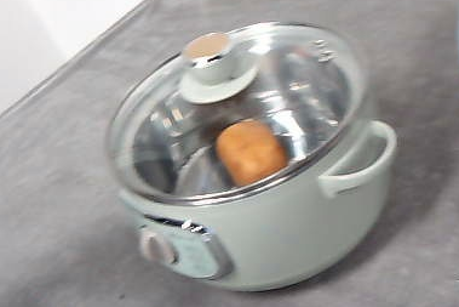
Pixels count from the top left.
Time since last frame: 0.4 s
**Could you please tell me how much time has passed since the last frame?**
0.4 s

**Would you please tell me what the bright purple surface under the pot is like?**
It's grey, not purple.

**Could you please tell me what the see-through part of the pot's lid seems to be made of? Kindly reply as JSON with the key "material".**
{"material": "glass"}

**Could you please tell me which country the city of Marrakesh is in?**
Marrakesh is in Morocco.

**In this picture, how far from the camera is the round pale sage-green steamer near x=256, y=237, in m? Format: JSON**
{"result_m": 0.426}

**Depth estimate for the orange-brown oblong potato near x=251, y=153, please. Answer in m. Format: JSON**
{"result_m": 0.493}

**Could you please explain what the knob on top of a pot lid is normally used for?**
It is used for gripping the lid to lift it off or put it on.

